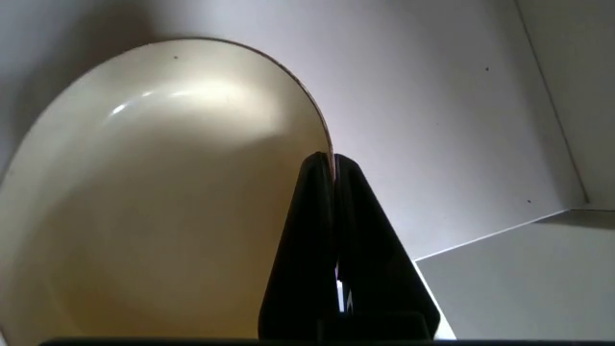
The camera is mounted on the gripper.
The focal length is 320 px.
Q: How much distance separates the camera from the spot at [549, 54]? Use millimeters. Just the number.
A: 162
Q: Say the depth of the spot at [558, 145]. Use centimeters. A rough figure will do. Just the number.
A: 17
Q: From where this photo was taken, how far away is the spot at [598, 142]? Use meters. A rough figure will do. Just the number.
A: 0.16
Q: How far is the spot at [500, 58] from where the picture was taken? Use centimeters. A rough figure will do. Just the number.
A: 17
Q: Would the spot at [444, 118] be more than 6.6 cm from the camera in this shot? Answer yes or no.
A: Yes
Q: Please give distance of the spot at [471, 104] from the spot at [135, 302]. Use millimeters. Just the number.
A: 199
